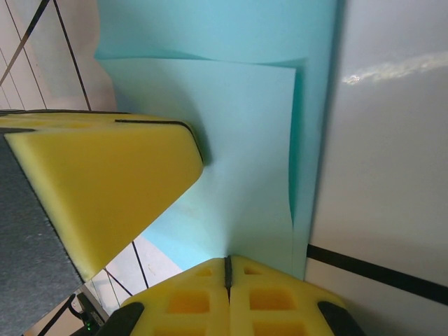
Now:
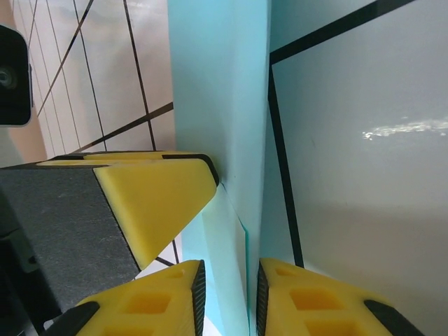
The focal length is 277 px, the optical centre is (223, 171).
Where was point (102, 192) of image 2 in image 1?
moved
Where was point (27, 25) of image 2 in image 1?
out of view
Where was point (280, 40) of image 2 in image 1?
out of view
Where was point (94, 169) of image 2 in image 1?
moved
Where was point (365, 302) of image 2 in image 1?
on the gripper
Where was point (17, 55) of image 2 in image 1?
out of view
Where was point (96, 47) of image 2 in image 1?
out of view
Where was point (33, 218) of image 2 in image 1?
out of view
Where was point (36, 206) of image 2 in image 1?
out of view
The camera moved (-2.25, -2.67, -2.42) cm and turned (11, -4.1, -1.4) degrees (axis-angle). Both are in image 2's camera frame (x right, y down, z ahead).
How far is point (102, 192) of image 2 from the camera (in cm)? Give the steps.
Match in image 1: it moved, so can't triangulate
Depth ≈ 8.4 cm
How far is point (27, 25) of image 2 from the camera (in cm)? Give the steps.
Match in image 1: out of view, so can't triangulate
Depth ≈ 43.7 cm
